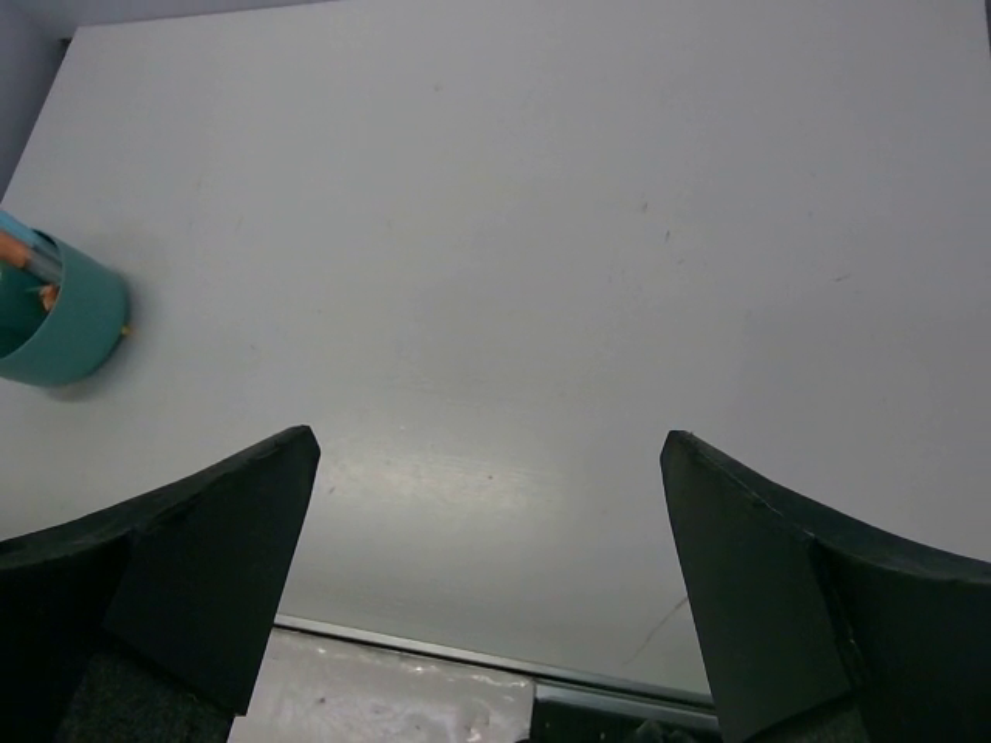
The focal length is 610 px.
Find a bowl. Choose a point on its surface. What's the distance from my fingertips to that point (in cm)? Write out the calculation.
Where the fingertips would meet: at (485, 445), depth: about 14.9 cm
Bowl: at (70, 332), depth: about 58.2 cm
Forward = object depth - fingertip depth = 58.2 - 14.9 = 43.3 cm
Right of the fingertips: about -41.9 cm
Down from the fingertips: about -5.3 cm
Straight-line distance = sqrt(forward^2 + right^2 + down^2) = sqrt(43.3^2 + (-41.9)^2 + (-5.3)^2) = 60.5 cm
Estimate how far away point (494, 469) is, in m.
0.516
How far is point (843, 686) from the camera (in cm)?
7.0
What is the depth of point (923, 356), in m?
0.468
